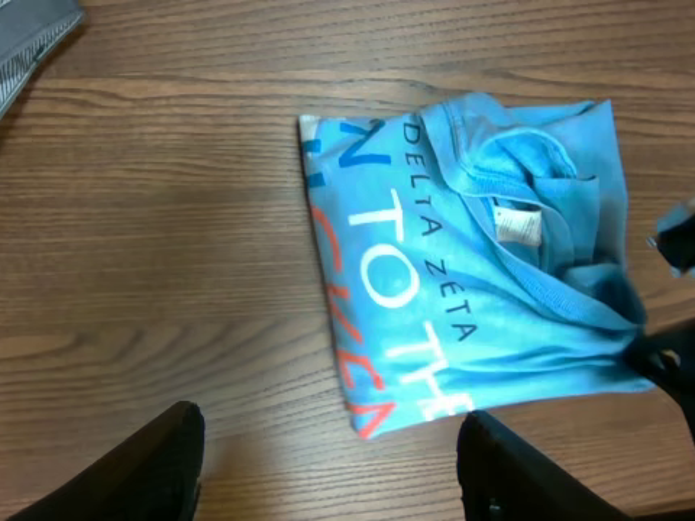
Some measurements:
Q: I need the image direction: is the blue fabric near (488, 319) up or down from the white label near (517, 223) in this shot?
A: down
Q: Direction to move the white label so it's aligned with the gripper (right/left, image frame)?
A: left
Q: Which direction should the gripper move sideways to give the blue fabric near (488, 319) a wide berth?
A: left
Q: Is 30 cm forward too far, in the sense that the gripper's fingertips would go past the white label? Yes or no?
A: yes
